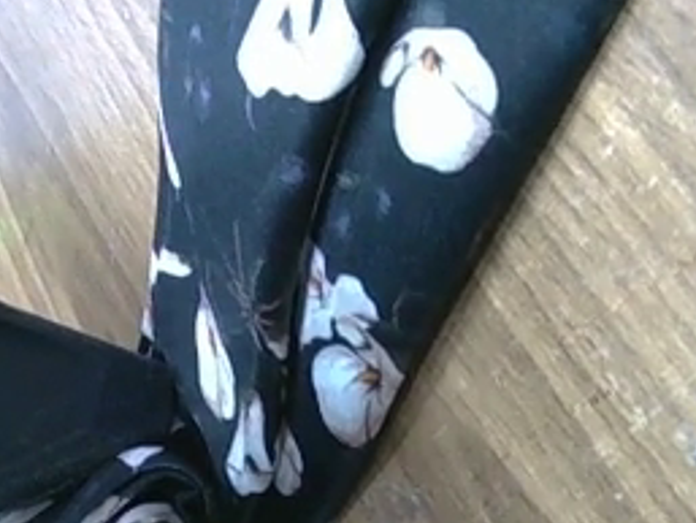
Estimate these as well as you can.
[request] Would you say the point at column 578, row 215 lies more than 0.18 m from where the camera is? (Y/N)
[reply] N.
[request] From the camera, how far is the point at column 220, row 220? (Unit: m) A rough figure will do. Answer in a sentence.
[reply] From the lens, the point at column 220, row 220 is about 0.12 m away.
[request] What's the spatial distance between the point at column 556, row 20 and the point at column 231, row 79? (Unit: m) A rough figure will do. Answer in a sentence.
[reply] The segment joining the point at column 556, row 20 and the point at column 231, row 79 has a length of 0.04 m.
[request] Would you say the point at column 69, row 380 is behind the point at column 231, row 79, depth-wise, from the camera's view? (Y/N)
[reply] Y.
[request] The point at column 578, row 215 from the point at column 372, row 472, distance? (Unit: m) A rough figure will do. Answer in a sentence.
[reply] Between the point at column 578, row 215 and the point at column 372, row 472, the distance is 0.04 m.
[request] the camera and the point at column 372, row 472 less than 0.2 m apart? (Y/N)
[reply] Y.
[request] How far is the point at column 556, row 20 from where the picture was taken? (Unit: m) A rough figure will do. Answer in a sentence.
[reply] The point at column 556, row 20 has a depth from the camera of 0.09 m.
[request] Tell me the distance from the viewpoint to the point at column 201, row 82. (Unit: m) A rough figure will do. Answer in a sentence.
[reply] The point at column 201, row 82 appears at a camera distance of 0.12 m.
